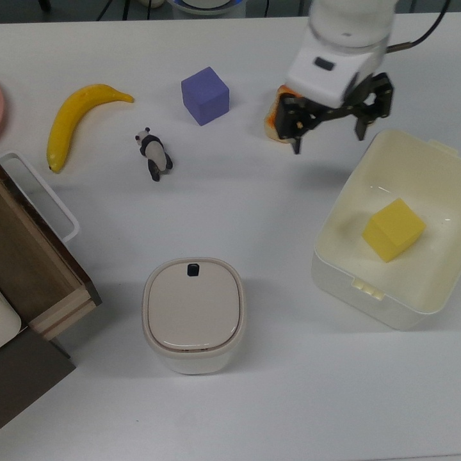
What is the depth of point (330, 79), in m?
0.58
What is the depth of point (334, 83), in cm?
57.8
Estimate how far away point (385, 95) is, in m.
0.71
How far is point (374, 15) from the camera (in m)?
0.55
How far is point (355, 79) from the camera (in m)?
0.60
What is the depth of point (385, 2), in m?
0.53
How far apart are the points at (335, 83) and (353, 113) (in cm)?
14.6
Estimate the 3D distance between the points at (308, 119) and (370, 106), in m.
0.09
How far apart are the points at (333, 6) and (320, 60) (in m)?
0.06
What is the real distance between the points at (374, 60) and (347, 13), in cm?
7.6
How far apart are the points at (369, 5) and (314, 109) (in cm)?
18.4
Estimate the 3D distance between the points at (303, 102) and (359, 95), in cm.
7.2
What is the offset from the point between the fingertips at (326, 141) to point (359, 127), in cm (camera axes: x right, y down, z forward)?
4.3, -1.7, -1.2
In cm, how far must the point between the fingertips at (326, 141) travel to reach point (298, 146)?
5.0
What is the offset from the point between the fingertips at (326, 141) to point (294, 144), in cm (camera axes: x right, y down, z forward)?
-4.6, 0.8, -2.4
